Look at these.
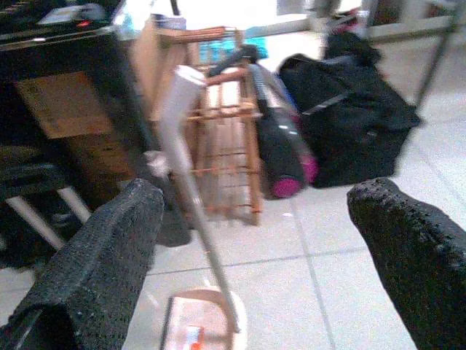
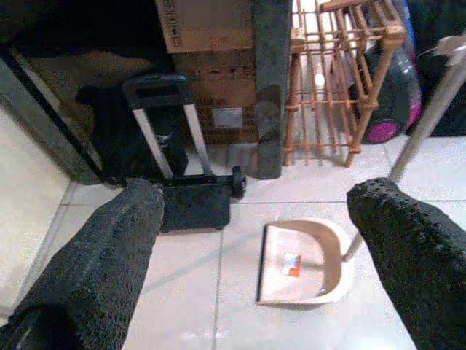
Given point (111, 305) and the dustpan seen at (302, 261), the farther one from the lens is the dustpan seen at (302, 261).
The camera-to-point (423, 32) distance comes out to 88 cm.
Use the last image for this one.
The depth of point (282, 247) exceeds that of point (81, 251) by 80 cm.
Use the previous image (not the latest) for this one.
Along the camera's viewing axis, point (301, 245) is 96 cm out.
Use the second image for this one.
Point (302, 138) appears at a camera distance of 109 cm.
